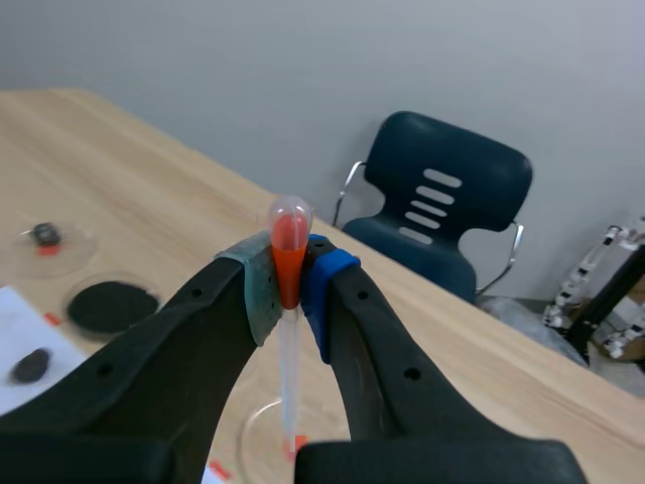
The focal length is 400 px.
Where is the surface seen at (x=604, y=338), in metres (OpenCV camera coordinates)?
(1.189, 0.425, 1.680)

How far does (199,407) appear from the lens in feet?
0.272

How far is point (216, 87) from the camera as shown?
3.749 feet

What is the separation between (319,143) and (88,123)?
0.680m

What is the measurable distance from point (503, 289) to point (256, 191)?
52.33 inches

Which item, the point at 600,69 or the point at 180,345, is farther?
the point at 600,69

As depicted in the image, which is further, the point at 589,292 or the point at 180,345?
the point at 589,292

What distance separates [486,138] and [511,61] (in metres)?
0.225

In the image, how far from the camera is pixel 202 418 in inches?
3.32

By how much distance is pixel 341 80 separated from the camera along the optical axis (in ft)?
3.675

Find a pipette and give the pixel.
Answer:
[288,344]

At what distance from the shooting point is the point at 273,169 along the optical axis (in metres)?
1.296

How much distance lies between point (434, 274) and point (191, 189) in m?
0.796

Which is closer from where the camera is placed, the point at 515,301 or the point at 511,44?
the point at 511,44

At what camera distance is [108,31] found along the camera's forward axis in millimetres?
1054

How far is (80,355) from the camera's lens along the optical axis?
1.148 ft

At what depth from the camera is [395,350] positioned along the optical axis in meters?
0.070

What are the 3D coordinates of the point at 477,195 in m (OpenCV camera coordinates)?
(0.425, -0.128, 1.126)
